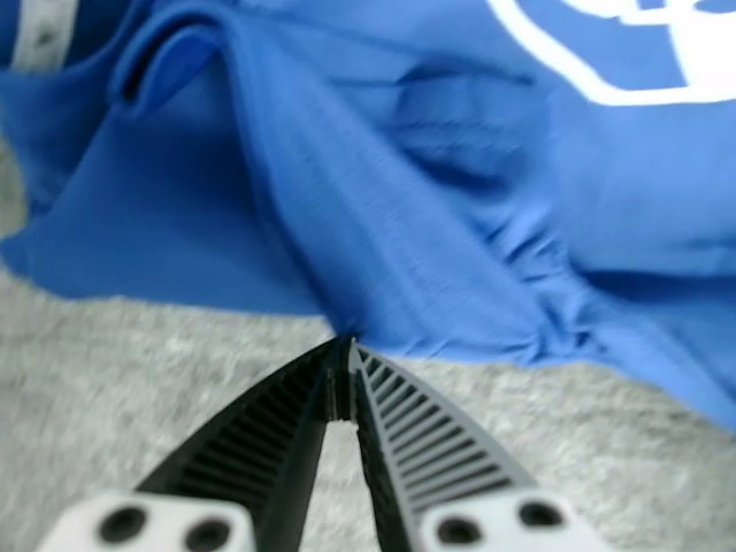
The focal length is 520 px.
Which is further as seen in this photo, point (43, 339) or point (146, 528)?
point (43, 339)

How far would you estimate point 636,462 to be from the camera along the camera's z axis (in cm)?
14.6

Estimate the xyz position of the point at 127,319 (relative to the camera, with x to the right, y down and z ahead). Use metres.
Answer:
(-0.063, 0.013, 0.143)

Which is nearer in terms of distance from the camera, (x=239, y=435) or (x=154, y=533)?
(x=154, y=533)

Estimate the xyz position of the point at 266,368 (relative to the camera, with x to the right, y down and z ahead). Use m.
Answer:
(-0.026, 0.027, 0.147)

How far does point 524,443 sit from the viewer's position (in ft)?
0.477

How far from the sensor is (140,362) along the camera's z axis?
0.146 m

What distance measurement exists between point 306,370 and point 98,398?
7.3 centimetres

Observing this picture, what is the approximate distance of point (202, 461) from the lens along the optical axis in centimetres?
8.7

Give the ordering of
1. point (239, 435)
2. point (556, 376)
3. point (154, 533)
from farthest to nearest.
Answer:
point (556, 376)
point (239, 435)
point (154, 533)

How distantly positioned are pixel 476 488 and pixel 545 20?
0.109 m

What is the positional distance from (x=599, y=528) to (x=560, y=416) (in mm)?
39

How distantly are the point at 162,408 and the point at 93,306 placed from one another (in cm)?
3.4

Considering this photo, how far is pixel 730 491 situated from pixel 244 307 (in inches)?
5.85

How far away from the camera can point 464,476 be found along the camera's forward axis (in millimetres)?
83

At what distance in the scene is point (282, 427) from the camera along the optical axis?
0.097m

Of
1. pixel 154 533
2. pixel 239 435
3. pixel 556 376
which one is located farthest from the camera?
pixel 556 376

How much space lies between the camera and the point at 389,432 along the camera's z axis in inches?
3.68

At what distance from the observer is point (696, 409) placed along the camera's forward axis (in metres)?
0.144

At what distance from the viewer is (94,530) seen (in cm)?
6.8

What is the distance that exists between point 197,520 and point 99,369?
92mm

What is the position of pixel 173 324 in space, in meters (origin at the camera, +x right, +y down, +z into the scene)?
(-0.051, 0.015, 0.144)
